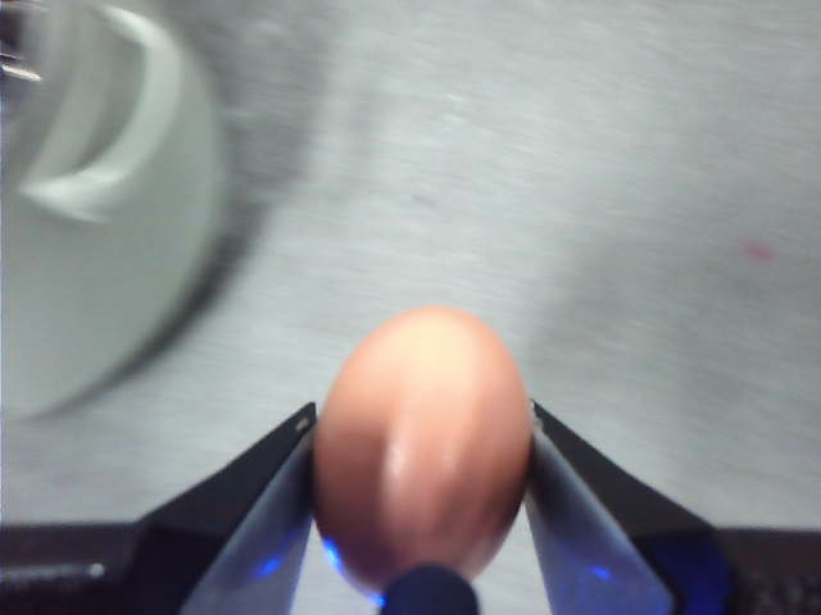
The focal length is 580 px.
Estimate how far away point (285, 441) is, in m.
0.107
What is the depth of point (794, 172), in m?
0.277
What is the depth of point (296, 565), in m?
0.109
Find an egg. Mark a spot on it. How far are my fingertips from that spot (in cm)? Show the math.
Where the fingertips would meet: at (420, 417), depth: about 13.4 cm
Egg: at (423, 438), depth: about 9.6 cm
Forward = object depth - fingertip depth = 9.6 - 13.4 = -3.8 cm
Right of the fingertips: about 0.1 cm
Down from the fingertips: about -0.4 cm
Total distance = sqrt(forward^2 + right^2 + down^2) = sqrt((-3.8)^2 + 0.1^2 + (-0.4)^2) = 3.8 cm
